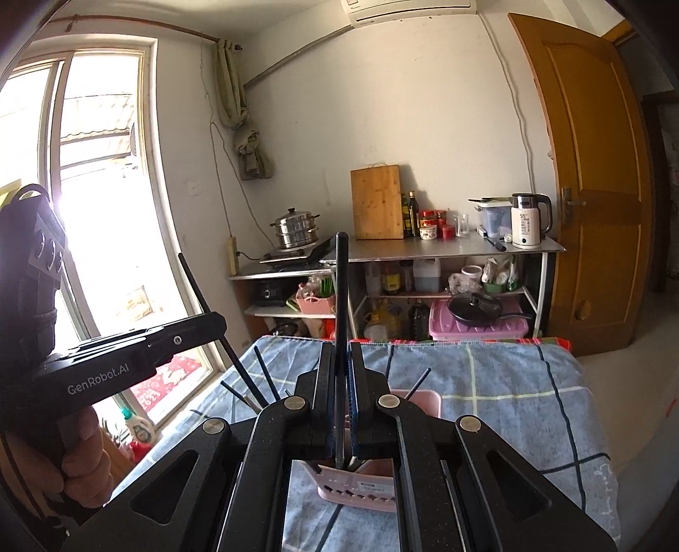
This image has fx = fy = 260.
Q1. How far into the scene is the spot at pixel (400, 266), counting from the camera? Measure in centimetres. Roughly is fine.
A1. 153 cm

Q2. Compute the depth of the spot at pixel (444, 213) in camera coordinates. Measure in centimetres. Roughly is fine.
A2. 141 cm

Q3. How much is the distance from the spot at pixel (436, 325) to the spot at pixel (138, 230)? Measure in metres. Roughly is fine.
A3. 3.24 m

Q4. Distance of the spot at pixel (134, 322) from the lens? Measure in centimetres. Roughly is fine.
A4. 307 cm

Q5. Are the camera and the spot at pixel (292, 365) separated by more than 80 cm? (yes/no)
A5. No

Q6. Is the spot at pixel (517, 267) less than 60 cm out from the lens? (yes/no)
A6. No

